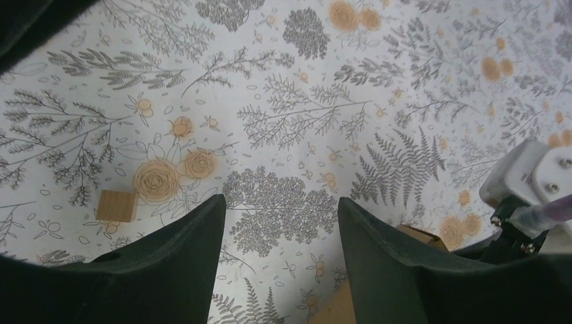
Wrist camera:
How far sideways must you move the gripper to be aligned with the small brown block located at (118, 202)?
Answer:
13.3 cm to the left
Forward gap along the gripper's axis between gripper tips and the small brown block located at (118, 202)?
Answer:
approximately 4.3 cm
